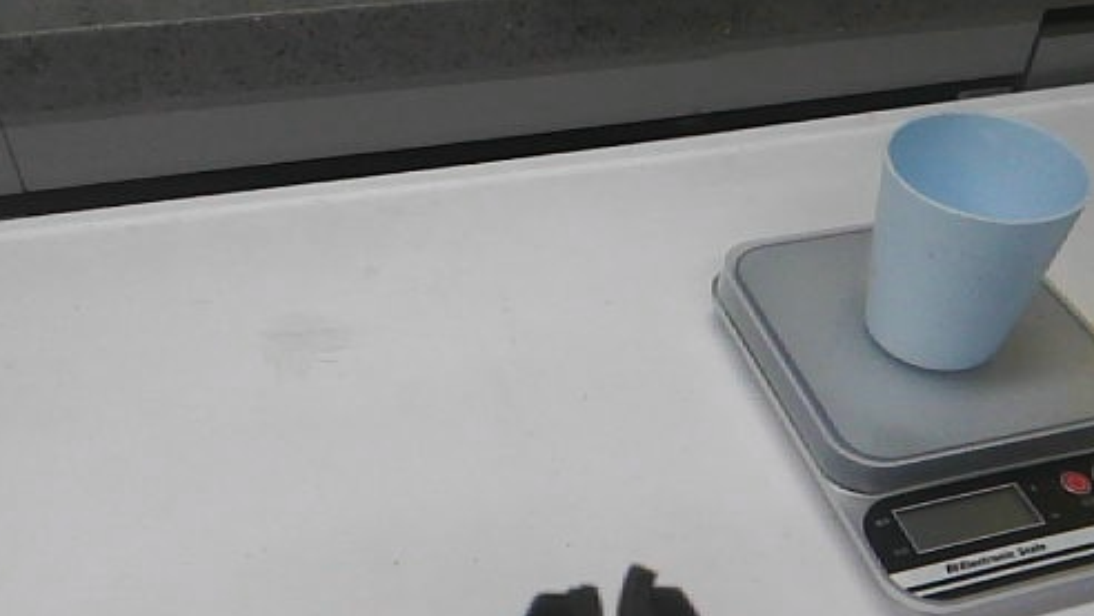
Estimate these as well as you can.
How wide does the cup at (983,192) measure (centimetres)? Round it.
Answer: 6
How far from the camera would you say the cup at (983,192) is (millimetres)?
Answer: 442
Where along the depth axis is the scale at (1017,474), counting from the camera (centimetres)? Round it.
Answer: 43
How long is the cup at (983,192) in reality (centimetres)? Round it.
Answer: 10
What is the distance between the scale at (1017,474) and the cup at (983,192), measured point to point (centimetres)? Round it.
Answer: 11
